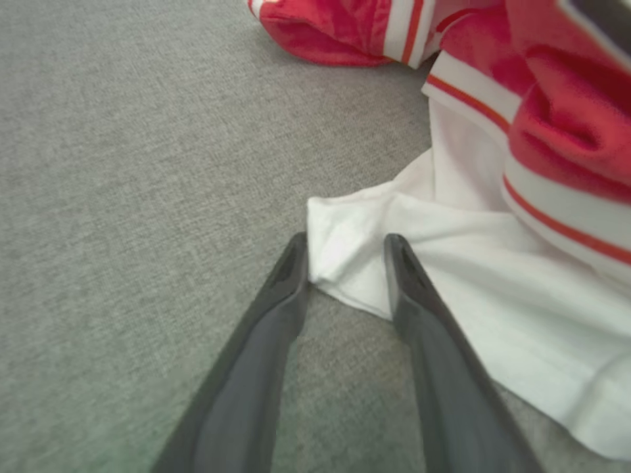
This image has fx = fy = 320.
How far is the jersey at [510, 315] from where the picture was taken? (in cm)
9.1 cm or so.
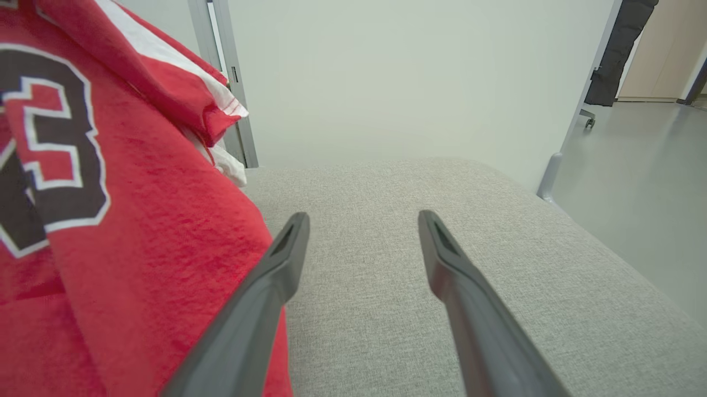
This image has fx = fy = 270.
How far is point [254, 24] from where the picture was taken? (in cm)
61.2 cm or so.
